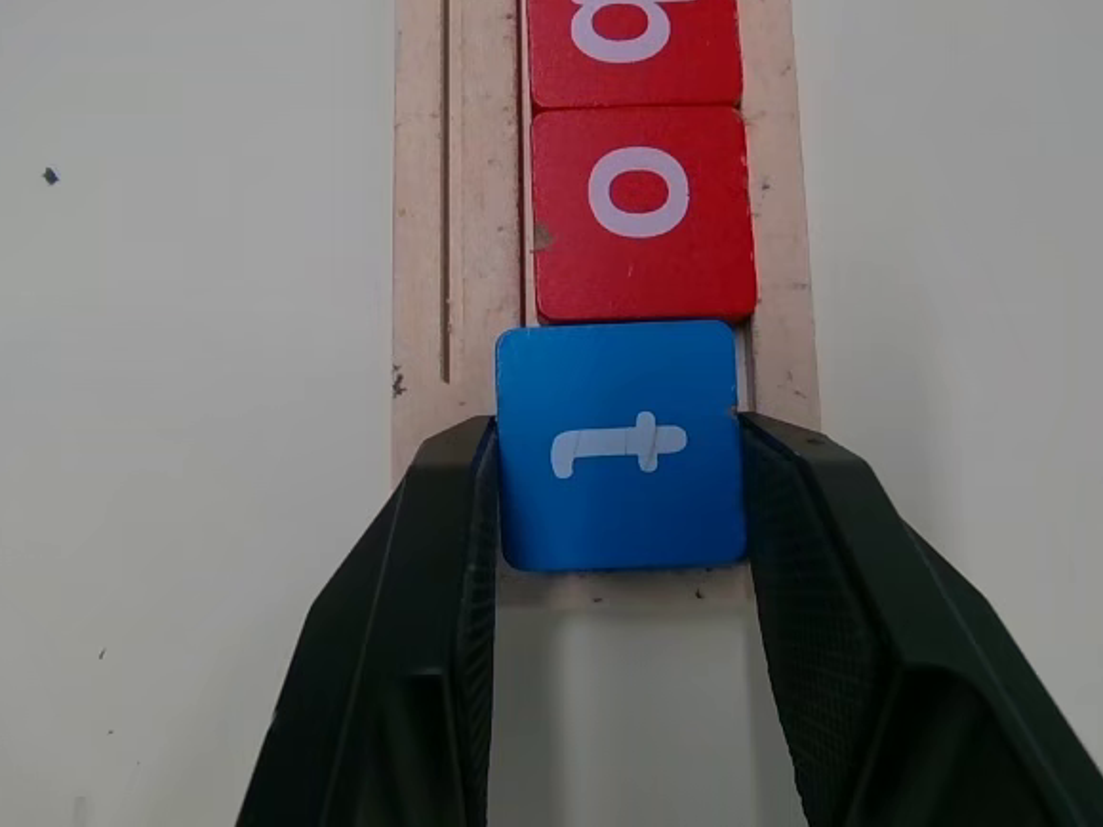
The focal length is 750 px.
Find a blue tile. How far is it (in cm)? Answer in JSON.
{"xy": [618, 427], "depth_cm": 9.2}
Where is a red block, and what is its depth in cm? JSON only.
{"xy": [639, 189], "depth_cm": 10.3}
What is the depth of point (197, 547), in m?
0.108
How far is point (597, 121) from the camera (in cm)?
10.4
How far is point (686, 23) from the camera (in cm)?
10.6
